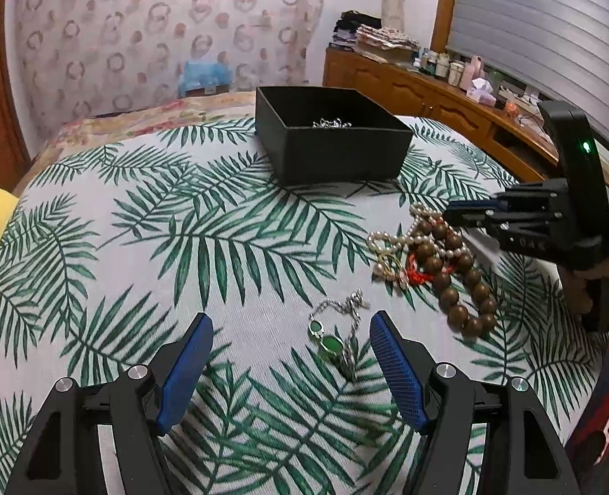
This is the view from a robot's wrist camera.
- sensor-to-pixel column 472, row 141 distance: 108.1cm
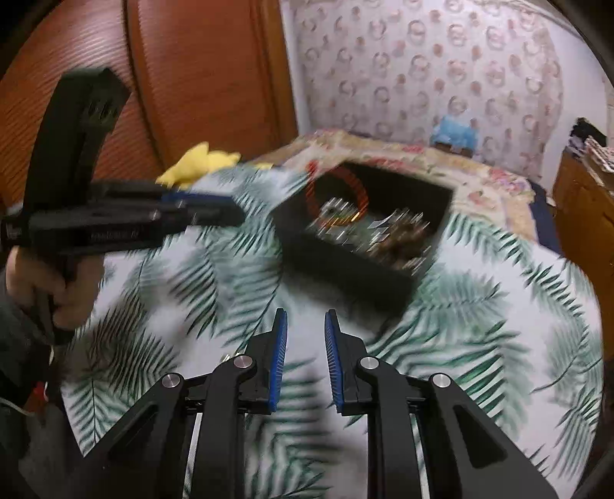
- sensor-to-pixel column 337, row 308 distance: 18.5cm
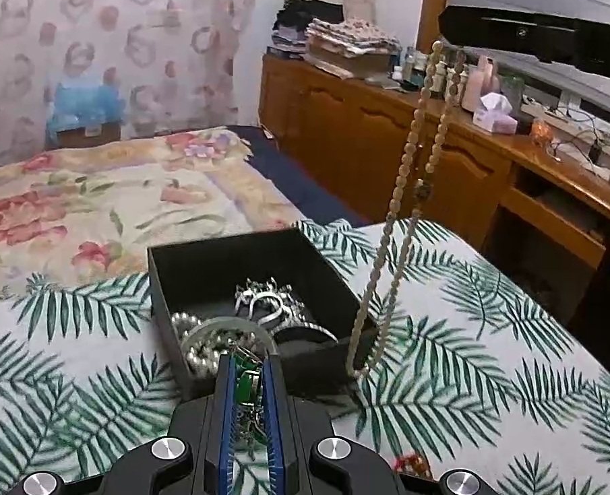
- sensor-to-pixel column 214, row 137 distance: 143.9cm
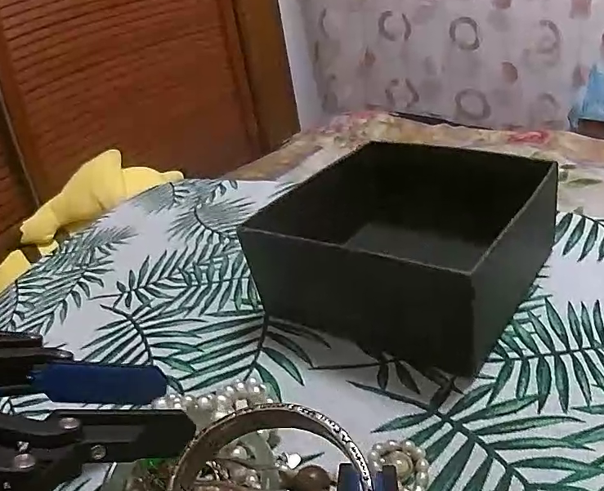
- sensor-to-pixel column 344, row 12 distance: 215.0cm
